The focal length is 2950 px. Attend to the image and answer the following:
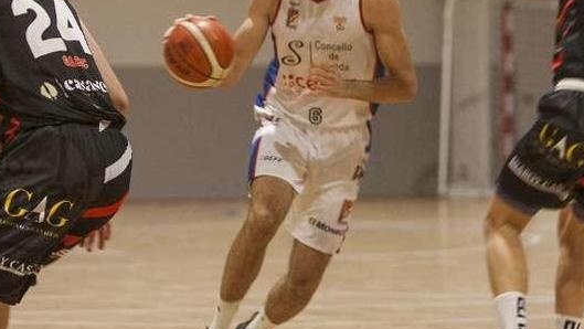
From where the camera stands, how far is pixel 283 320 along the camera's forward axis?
1266 centimetres

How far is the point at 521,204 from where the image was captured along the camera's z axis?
37.4ft

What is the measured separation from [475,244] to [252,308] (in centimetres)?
870

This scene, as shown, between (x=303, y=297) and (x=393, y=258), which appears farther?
(x=393, y=258)

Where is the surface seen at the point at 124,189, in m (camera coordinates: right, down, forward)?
(-0.57, 0.08, 10.00)

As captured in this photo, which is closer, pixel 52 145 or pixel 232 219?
pixel 52 145

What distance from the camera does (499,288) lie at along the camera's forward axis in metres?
11.2

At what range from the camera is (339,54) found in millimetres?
12896

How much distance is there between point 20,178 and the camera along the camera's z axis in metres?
9.38

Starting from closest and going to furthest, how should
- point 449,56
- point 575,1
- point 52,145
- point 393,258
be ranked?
point 52,145
point 575,1
point 393,258
point 449,56

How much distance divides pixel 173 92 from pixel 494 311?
2523cm

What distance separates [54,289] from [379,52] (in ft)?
24.6

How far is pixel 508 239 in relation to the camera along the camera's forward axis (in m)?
11.4

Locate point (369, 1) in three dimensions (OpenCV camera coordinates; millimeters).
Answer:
(336, -709, 12823)

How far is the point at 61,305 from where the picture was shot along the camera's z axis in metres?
18.2

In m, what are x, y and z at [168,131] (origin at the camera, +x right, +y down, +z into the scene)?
(-1.77, -0.47, 42.15)

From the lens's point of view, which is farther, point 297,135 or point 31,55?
point 297,135

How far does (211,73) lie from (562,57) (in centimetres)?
160

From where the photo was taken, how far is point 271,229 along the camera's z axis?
1235 cm

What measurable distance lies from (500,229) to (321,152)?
161 centimetres

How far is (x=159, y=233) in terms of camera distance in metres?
29.8

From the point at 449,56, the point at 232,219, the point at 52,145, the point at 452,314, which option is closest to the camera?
the point at 52,145

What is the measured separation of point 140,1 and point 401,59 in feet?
95.3
